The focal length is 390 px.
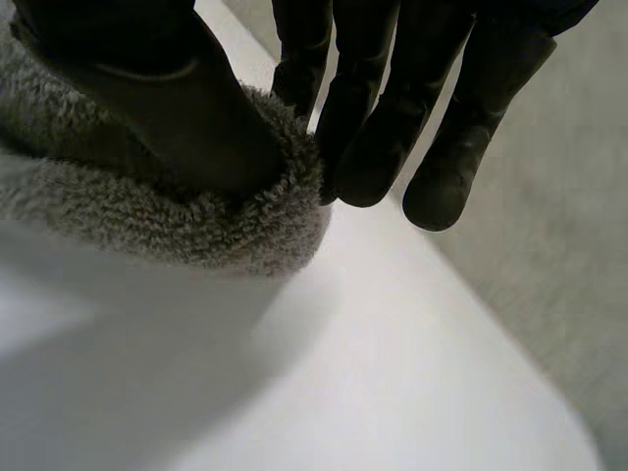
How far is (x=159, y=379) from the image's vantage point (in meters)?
0.172

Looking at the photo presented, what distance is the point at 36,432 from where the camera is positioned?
5.14 inches

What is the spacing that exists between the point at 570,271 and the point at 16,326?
62.5cm

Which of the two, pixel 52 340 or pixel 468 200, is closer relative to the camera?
pixel 52 340

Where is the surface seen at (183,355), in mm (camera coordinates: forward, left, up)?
(187, 62, -60)

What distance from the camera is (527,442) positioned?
376mm

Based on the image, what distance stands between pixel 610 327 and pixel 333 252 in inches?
17.56

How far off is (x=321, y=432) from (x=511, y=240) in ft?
1.561

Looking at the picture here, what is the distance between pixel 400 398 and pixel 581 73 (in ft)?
1.615

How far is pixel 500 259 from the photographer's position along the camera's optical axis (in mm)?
584

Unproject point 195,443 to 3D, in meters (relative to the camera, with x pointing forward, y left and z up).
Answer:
(0.163, 0.049, -0.090)

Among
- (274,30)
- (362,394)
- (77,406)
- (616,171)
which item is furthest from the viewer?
(274,30)

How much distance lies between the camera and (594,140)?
50.8 centimetres

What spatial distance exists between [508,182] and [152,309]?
1.752 feet

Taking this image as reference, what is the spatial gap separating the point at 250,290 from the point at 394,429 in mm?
132

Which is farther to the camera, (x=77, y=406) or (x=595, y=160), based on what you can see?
(x=595, y=160)

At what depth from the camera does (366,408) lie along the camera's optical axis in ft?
0.819

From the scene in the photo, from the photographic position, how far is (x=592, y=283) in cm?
53.4

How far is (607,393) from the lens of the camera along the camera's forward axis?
1.795ft

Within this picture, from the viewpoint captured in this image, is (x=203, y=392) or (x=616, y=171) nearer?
(x=203, y=392)

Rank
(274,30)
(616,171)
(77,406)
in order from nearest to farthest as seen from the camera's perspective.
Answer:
(77,406), (616,171), (274,30)

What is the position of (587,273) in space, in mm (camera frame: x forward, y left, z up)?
(535, -387, -57)

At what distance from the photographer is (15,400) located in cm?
13.2
